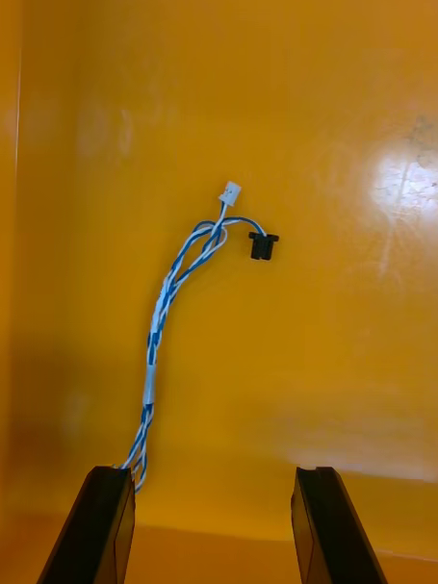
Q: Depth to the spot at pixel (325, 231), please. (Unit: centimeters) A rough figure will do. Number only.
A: 16
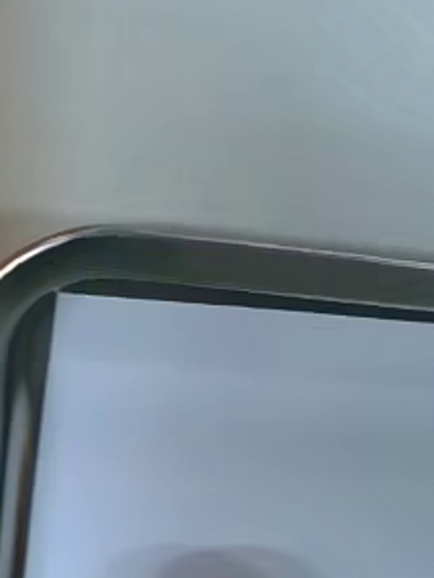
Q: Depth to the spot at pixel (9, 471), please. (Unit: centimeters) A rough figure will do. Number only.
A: 22
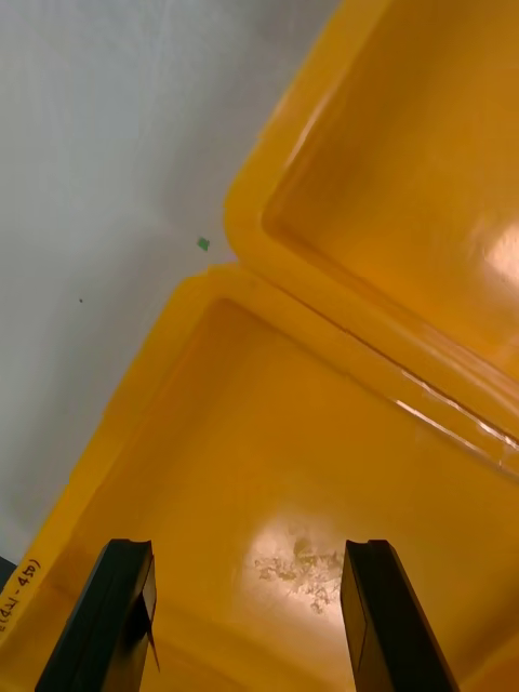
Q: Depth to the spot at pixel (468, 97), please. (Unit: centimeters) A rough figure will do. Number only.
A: 21
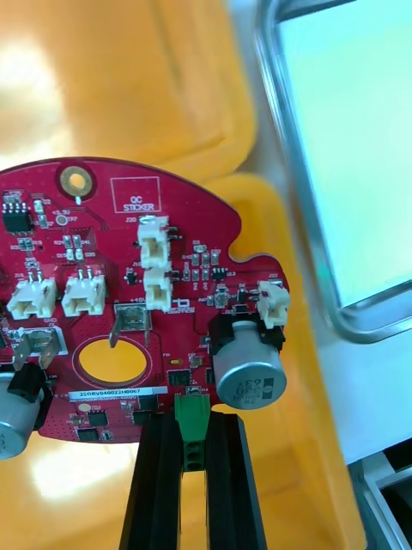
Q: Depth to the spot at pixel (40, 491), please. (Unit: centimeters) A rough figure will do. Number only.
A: 27
